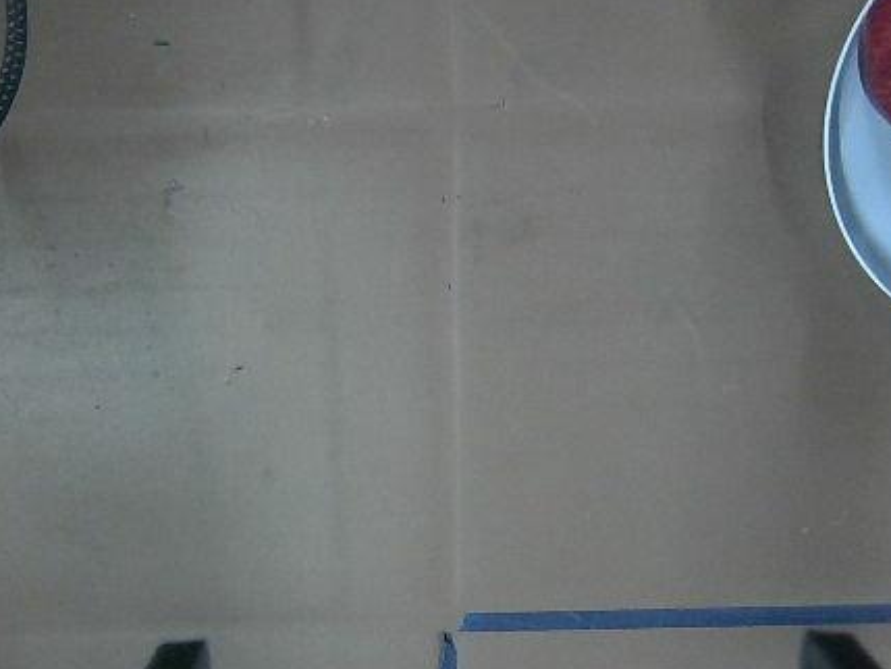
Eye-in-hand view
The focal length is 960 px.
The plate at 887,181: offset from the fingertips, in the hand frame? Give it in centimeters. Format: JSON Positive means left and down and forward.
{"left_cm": -18.2, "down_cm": -9.0, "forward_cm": 25.6}
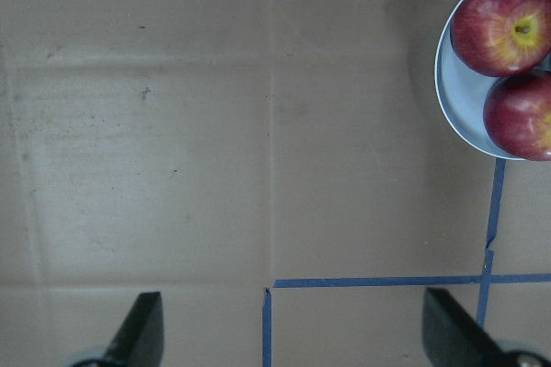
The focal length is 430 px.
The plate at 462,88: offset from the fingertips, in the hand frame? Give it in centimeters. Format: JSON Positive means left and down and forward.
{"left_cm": -18.2, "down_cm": -9.0, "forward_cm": 25.5}
